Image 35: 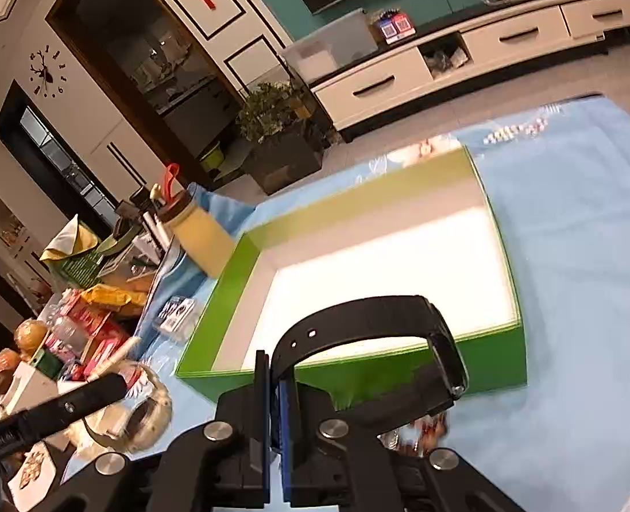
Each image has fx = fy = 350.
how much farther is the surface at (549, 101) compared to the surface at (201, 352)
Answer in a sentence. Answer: The camera's distance to the surface at (549, 101) is greater than its distance to the surface at (201, 352) by 87.8 cm.
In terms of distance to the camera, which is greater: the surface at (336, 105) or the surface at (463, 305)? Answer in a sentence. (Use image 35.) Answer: Between the surface at (336, 105) and the surface at (463, 305), the more distant from the lens is the surface at (336, 105).
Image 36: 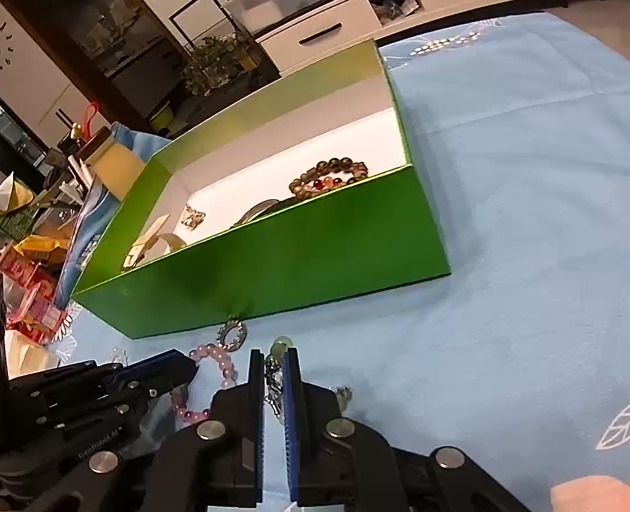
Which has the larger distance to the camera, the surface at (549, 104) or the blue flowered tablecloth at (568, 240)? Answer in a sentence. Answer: In this photo, of the surface at (549, 104) and the blue flowered tablecloth at (568, 240), the more distant one is the surface at (549, 104).
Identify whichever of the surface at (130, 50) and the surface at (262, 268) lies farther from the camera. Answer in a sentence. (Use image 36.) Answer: For the surface at (130, 50) versus the surface at (262, 268), the deeper object is the surface at (130, 50).
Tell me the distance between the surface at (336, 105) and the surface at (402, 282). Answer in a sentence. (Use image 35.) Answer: Taking depth into account, the surface at (336, 105) and the surface at (402, 282) are 163.4 cm apart.
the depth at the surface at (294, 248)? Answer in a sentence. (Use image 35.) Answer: Measured from the camera, the surface at (294, 248) is 42.4 cm away.
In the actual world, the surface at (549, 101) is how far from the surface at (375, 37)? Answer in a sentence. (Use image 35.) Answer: The Euclidean distance from the surface at (549, 101) to the surface at (375, 37) measures 91.3 cm.
